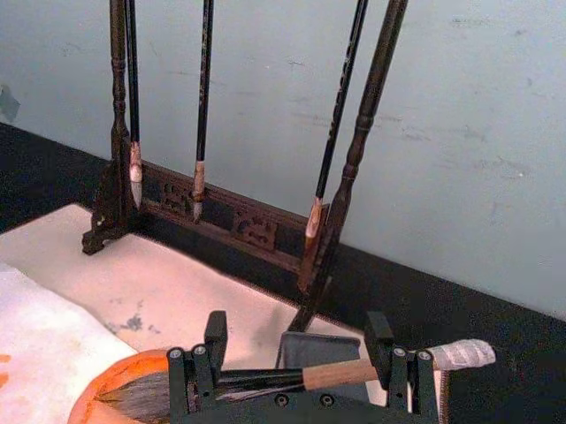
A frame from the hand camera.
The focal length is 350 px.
the spot at pixel <397, 361> or the spot at pixel <513, 253> farther away ... the spot at pixel <513, 253>
the spot at pixel <245, 336>–the spot at pixel <179, 381> distance ... 20.7cm
the spot at pixel <245, 336> z distance from camera ... 32.5cm
the spot at pixel <401, 376> z distance from camera ... 12.7cm
depth at the spot at pixel <307, 276> ... 31.3cm
